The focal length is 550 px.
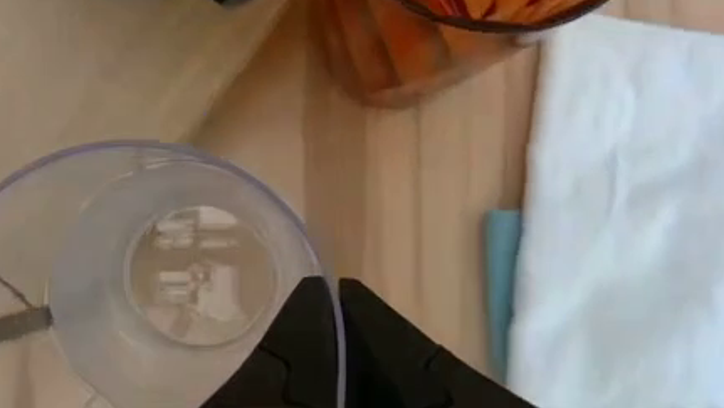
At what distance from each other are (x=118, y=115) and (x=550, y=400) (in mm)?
196

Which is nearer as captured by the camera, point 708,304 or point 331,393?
point 331,393

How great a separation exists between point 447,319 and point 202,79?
0.142 metres

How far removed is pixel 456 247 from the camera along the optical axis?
0.243 metres

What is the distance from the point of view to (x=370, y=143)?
24.2 cm

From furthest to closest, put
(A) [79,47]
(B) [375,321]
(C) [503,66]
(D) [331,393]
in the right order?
(C) [503,66] → (A) [79,47] → (B) [375,321] → (D) [331,393]

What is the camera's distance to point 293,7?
239 millimetres

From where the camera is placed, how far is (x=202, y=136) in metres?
0.229

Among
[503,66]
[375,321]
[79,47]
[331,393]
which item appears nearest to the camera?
[331,393]

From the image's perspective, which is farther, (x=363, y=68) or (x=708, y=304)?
(x=708, y=304)

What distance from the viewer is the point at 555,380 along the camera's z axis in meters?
0.225

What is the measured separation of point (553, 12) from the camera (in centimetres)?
14.1

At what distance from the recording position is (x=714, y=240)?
0.243m

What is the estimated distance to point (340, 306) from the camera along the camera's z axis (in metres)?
0.092

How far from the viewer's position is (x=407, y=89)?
195 millimetres

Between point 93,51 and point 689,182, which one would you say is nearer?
point 93,51

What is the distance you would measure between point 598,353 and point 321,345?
0.187m

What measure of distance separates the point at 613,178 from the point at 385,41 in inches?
5.50

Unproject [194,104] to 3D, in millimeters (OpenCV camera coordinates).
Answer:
(-59, -35, 186)

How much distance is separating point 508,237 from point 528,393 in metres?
0.063

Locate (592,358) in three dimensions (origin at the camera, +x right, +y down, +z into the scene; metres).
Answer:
(0.090, 0.061, 0.229)

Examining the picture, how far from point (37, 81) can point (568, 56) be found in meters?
0.219

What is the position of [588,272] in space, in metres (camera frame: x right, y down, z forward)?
(0.092, 0.028, 0.237)
